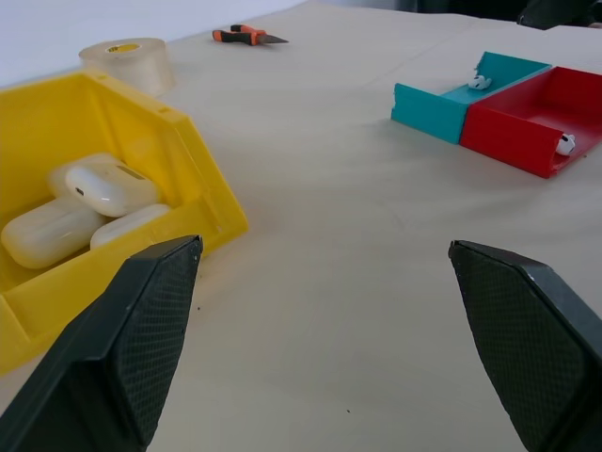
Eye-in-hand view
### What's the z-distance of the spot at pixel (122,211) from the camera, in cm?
23.2 centimeters

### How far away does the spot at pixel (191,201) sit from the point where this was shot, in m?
0.209 meters

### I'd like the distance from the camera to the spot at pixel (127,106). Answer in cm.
23.8 centimeters

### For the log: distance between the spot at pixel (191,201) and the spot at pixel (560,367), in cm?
18.6 centimeters

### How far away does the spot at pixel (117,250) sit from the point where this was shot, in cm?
19.1 centimeters

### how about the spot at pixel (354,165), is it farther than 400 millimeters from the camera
No

